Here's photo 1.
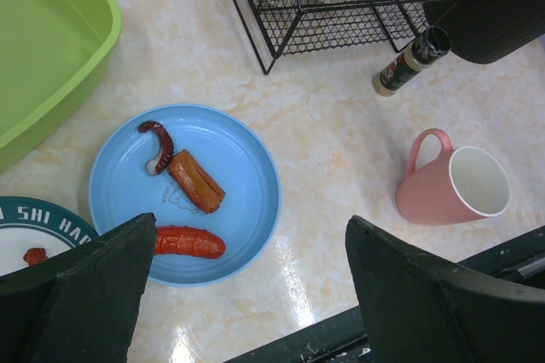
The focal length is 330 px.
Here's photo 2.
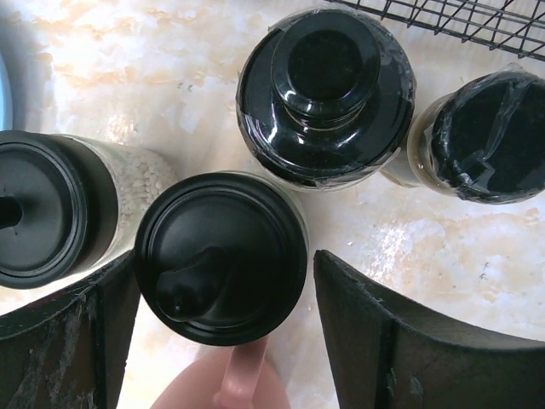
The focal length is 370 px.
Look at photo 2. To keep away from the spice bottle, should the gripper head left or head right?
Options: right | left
right
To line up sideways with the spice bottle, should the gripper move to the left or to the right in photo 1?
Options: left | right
right
